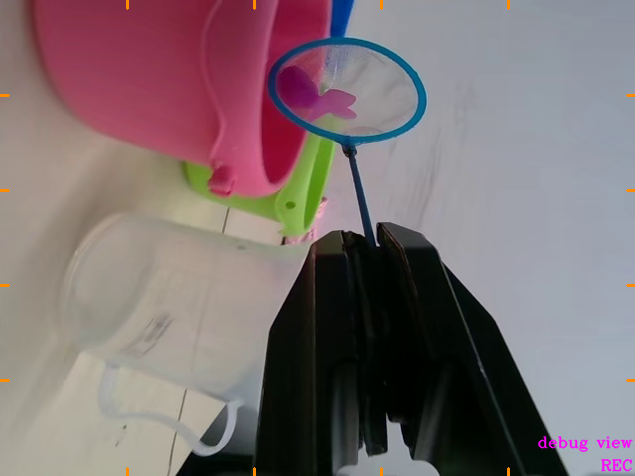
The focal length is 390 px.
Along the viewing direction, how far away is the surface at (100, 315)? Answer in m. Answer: 0.216
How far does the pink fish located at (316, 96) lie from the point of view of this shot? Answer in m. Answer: 0.194
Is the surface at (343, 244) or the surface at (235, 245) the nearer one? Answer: surface at (343, 244)
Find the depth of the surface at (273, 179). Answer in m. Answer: 0.196
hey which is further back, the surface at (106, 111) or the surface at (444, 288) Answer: surface at (106, 111)
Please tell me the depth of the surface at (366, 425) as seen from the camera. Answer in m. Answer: 0.065
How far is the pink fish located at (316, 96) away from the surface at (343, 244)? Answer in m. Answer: 0.134
